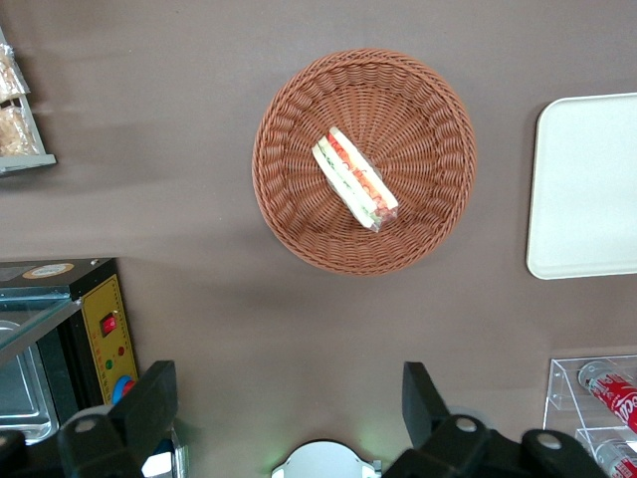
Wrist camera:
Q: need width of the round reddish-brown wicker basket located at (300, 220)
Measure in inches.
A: 11.4 inches.
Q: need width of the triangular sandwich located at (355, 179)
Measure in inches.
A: 2.1 inches.
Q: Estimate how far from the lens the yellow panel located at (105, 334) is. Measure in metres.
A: 0.560 metres.
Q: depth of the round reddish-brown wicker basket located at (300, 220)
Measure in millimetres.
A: 564 millimetres.
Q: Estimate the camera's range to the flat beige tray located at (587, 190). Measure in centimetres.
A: 56.7 centimetres.
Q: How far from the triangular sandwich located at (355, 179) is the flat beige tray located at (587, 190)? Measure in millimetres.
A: 364 millimetres.
